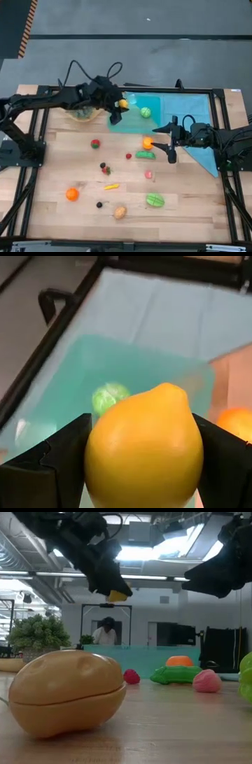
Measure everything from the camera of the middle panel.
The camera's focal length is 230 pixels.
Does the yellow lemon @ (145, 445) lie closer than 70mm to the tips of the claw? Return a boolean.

true

